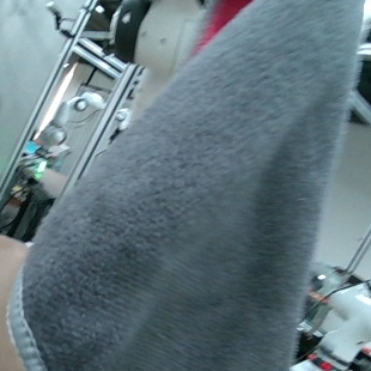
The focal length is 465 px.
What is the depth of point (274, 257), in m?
0.160
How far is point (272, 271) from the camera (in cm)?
16.1
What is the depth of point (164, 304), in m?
0.150
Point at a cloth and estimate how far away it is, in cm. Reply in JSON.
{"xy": [196, 244], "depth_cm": 14.8}
